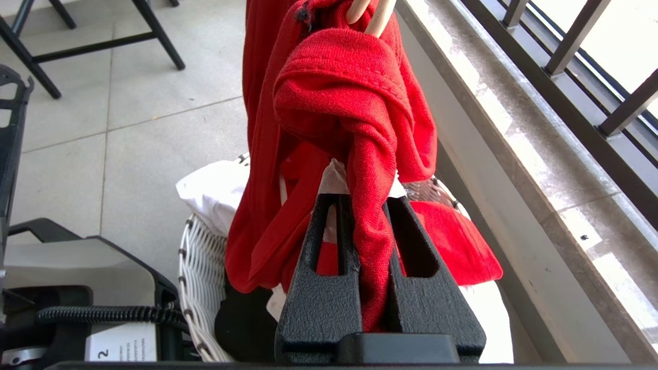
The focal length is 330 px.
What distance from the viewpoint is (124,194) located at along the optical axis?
868mm

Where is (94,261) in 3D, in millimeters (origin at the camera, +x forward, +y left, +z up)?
(514, 367, -118)

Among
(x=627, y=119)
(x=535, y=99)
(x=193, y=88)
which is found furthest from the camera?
(x=193, y=88)

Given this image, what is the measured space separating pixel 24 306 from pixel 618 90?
0.907 m

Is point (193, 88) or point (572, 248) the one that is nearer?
point (572, 248)

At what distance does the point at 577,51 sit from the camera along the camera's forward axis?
507mm

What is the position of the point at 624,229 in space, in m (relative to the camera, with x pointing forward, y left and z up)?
(0.438, -0.391, -0.059)

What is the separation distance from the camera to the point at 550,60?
499mm

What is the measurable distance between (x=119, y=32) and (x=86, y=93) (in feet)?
1.117

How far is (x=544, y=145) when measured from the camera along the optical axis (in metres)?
0.511

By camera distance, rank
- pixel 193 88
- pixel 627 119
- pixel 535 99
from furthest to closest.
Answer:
pixel 193 88 > pixel 535 99 > pixel 627 119

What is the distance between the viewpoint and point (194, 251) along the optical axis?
0.438m

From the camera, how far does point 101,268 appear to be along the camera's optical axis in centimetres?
50.5

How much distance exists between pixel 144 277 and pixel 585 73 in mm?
729

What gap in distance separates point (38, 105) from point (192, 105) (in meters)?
0.485

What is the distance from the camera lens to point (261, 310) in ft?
1.305

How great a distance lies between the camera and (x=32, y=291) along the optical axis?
0.494 meters

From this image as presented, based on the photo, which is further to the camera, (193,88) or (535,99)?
(193,88)

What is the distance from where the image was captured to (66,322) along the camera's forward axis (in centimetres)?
46.3

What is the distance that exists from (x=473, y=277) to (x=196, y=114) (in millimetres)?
945

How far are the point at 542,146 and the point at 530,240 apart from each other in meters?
0.152

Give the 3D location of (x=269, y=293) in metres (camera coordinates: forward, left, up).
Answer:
(0.405, 0.075, -0.132)
